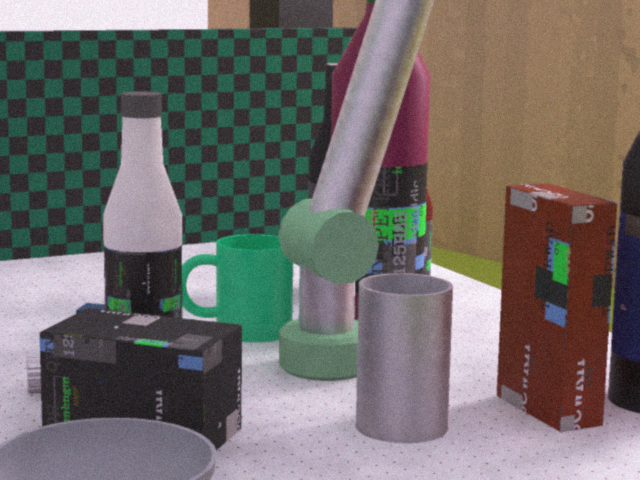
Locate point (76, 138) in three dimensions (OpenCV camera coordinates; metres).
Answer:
(-0.271, -0.113, 1.489)

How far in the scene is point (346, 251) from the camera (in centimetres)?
106.3

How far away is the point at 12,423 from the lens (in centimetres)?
96.8

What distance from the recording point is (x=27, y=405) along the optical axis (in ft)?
3.305

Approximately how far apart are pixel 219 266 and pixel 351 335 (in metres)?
0.164

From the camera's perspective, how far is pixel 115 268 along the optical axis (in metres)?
1.013

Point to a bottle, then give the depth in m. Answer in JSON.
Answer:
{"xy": [142, 219], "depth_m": 1.001}

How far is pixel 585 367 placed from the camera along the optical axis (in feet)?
3.172

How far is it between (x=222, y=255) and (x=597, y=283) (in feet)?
1.187

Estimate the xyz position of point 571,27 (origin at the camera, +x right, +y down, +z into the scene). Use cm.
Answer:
(88.5, -74.8, 470.8)

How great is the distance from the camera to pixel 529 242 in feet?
3.243

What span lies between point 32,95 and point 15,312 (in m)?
0.296

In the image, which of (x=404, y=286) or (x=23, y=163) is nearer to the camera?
(x=404, y=286)

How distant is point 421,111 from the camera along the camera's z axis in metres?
1.180

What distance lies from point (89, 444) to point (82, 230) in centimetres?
67.3

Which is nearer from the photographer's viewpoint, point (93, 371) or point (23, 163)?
point (93, 371)

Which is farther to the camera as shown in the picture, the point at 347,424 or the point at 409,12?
the point at 409,12

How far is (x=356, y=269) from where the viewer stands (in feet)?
3.510
